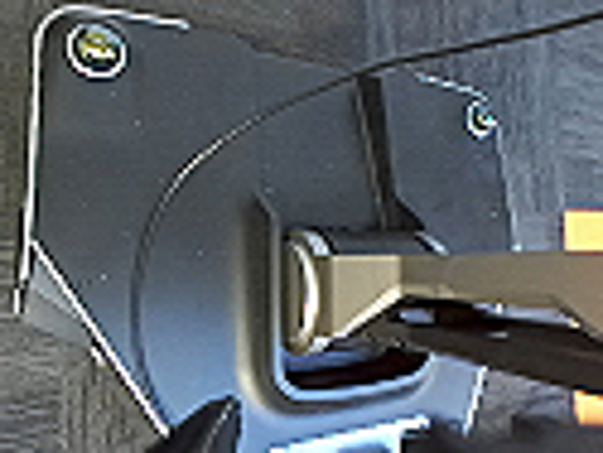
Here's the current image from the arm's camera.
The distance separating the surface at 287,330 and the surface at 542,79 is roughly 116 cm.
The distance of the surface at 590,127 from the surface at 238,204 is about 128 cm.
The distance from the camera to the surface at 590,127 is 131 cm.
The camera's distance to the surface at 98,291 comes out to 39 cm.
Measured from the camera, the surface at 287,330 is 43 cm away.
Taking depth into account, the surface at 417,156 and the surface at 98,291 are 45 cm apart.
